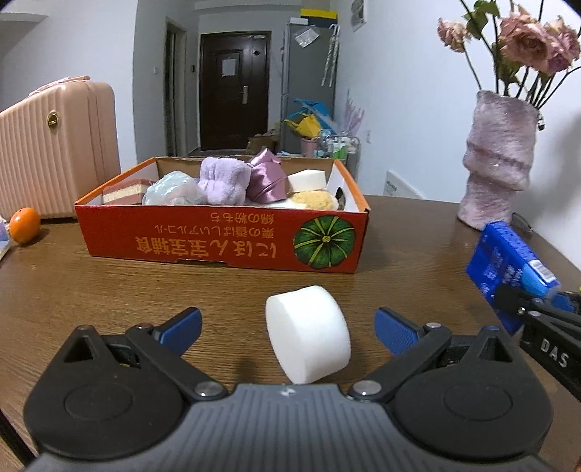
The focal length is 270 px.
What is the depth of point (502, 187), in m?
0.337
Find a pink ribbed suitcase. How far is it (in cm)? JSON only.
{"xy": [67, 148], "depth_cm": 28.9}
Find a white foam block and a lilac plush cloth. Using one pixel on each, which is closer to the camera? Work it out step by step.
White foam block: pixel (305, 180), depth ≈ 31.6 cm
Lilac plush cloth: pixel (224, 177), depth ≈ 26.9 cm
Compare the depths: 26.9 < 31.6
Closer to the camera: lilac plush cloth
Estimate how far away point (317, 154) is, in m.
2.151
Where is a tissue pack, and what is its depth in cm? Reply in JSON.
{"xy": [501, 259], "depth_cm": 15.2}
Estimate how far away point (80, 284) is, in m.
0.230
